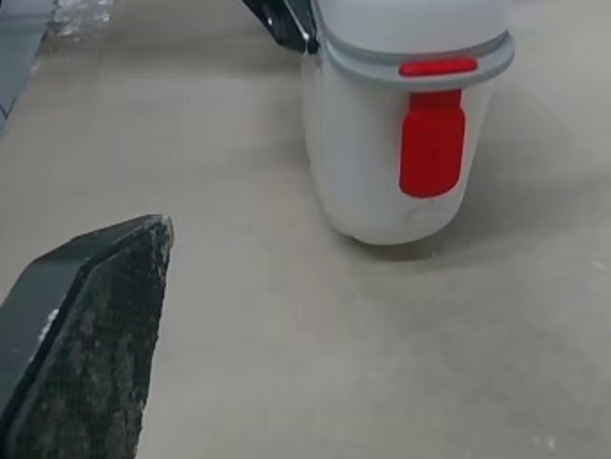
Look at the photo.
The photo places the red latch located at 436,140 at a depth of 15.6 cm.
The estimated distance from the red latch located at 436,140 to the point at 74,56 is 19.8 cm.
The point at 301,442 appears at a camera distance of 15.9 cm.
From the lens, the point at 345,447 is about 15.8 cm away.
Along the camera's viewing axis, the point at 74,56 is 29.7 cm out.
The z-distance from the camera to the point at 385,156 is 16.5 cm.
